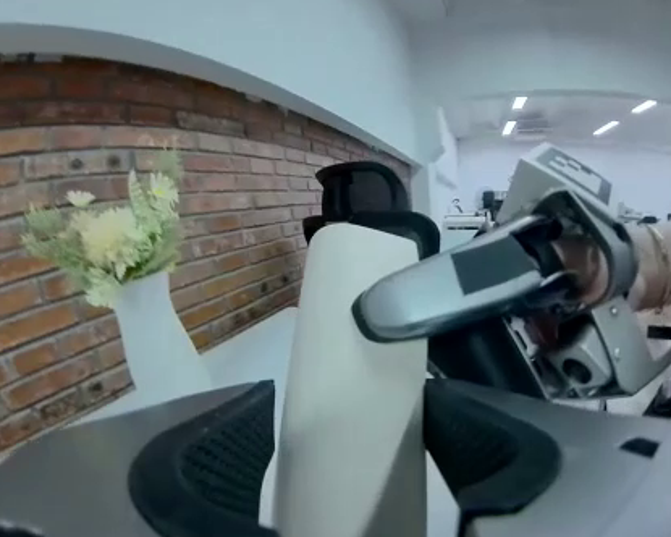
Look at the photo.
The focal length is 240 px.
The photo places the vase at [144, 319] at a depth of 0.23 m.
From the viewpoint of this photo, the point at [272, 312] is 0.87 m away.
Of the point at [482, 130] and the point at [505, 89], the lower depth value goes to the point at [505, 89].
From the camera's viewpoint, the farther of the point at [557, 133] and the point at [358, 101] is the point at [557, 133].
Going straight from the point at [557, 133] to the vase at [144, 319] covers 7.09 m.
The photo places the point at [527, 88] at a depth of 1.60 m.
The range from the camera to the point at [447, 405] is 0.07 m.
